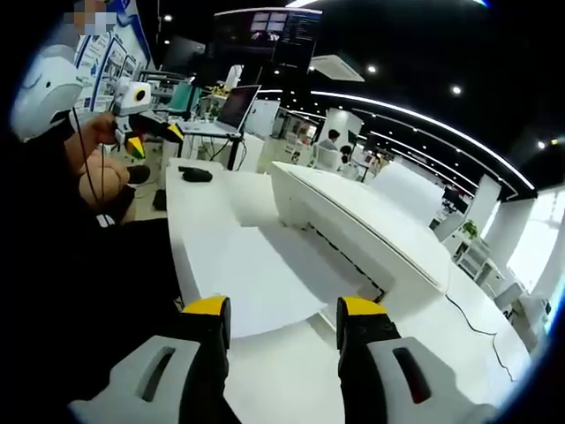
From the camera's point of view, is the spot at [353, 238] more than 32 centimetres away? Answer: No
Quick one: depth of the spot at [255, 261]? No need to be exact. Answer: 27 centimetres
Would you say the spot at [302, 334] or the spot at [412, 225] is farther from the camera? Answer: The spot at [412, 225]
